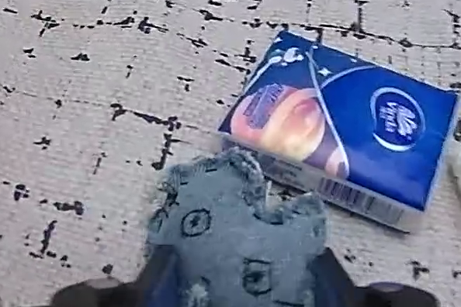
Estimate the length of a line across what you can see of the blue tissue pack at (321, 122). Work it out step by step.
True span ≈ 7.1 cm
Opposite edges: (241, 93), (438, 165)
Apparent span = √((438 - 241)² + (165 - 93)²) = 210 px
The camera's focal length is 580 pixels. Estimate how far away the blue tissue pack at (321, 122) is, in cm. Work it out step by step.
Distance = focal length × true span / apparent span = 580 × 7.1 / 210 = 19.6 cm
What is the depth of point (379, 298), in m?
0.10
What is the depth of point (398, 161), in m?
0.18
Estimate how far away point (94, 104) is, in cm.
20.9
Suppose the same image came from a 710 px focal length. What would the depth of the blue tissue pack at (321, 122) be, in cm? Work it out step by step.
Distance = focal length × true span / apparent span = 710 × 7.1 / 210 = 24.0 cm
